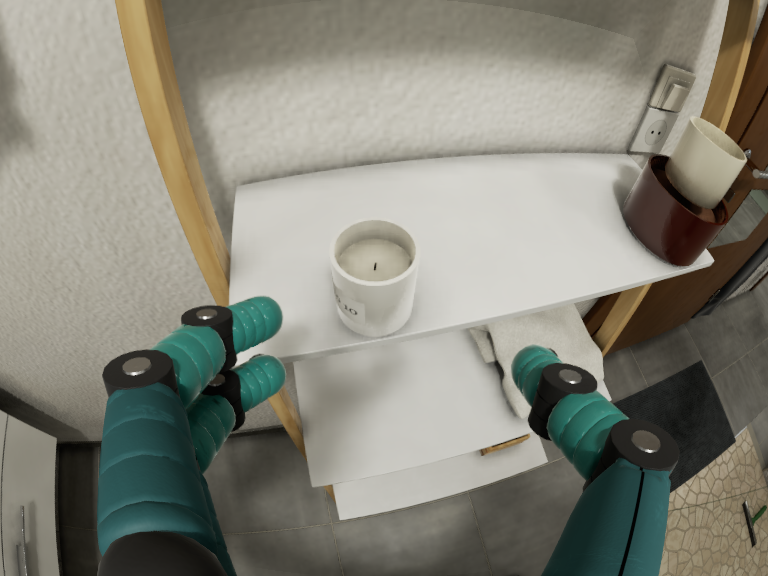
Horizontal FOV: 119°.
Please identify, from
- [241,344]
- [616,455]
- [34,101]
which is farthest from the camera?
[34,101]

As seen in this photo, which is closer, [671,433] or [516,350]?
[516,350]

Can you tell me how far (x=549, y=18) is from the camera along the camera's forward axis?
0.288 metres

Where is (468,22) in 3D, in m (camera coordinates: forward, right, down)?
(0.288, 0.082, -0.258)

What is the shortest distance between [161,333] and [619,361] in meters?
1.624

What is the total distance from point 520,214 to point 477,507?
1056 millimetres

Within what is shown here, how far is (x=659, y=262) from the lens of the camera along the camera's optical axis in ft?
1.108

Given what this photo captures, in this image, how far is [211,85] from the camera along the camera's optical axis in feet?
0.938

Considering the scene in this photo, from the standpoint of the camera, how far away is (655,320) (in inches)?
46.40

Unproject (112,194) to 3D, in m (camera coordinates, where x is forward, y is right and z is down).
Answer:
(0.341, -0.318, -0.109)

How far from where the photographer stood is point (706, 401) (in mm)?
1198

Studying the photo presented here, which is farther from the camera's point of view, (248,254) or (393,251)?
(248,254)

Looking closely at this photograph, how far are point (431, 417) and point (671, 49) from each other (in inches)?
26.69

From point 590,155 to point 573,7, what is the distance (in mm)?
227

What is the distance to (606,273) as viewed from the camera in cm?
32.5

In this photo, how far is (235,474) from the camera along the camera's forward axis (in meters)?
1.077

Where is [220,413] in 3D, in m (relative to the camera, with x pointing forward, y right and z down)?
(0.097, -0.048, 0.037)

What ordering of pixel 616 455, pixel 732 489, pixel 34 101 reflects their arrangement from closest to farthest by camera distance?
pixel 616 455
pixel 34 101
pixel 732 489

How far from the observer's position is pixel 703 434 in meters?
1.109

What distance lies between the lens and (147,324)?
0.552 metres

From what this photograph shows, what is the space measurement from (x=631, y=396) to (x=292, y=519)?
137.2 centimetres

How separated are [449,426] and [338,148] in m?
0.458

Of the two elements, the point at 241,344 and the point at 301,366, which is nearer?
the point at 241,344
